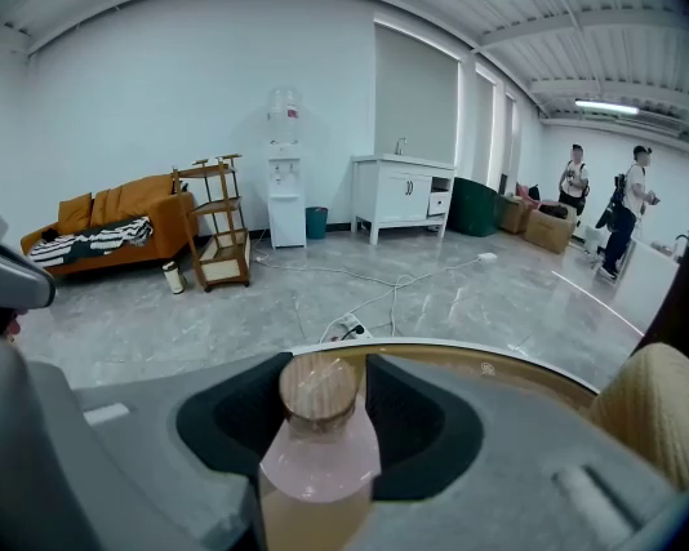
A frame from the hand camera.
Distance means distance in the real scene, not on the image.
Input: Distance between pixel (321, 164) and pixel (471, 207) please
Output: ~1.75 m.
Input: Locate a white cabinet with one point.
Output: (403, 198)
